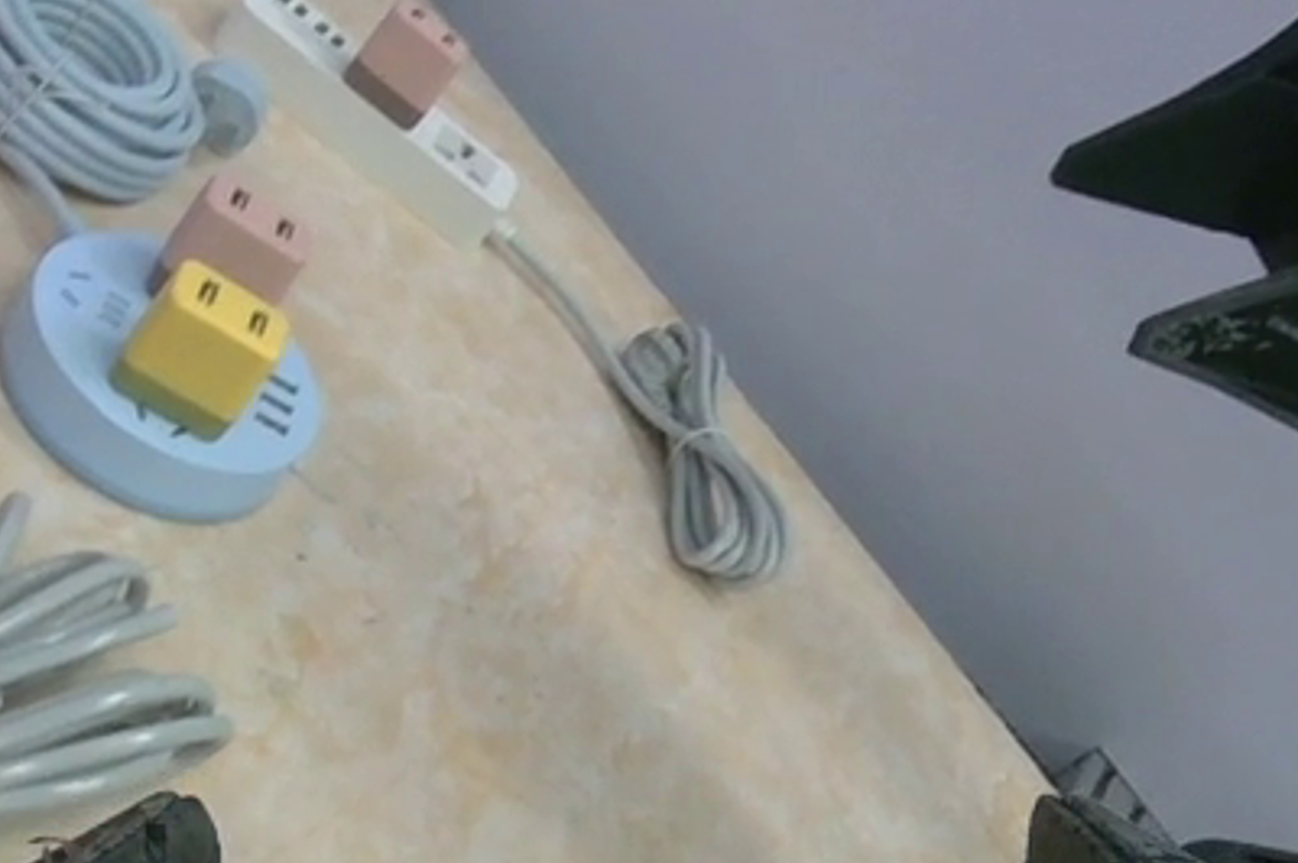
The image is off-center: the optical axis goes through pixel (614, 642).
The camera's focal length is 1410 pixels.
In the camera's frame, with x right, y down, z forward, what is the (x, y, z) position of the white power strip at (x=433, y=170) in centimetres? (-9.0, -23.5, 69.6)
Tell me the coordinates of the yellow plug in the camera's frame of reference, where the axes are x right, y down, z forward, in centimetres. (-12.9, -9.2, 44.0)
